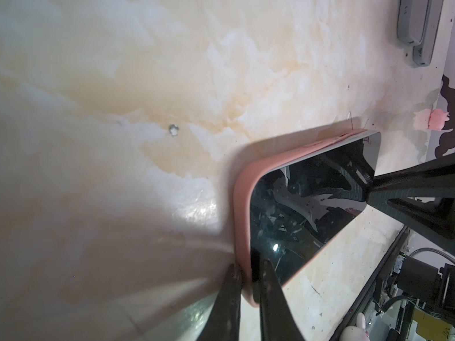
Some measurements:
Fingertips to the pink phone case at (259, 168): how far? No need to be exact.
5cm

With respect to the gripper, is the grey case at (412, 11) located on the left or on the right?
right

What's the z-distance of the grey case at (412, 11) from the camera? No need to be exact.
19cm

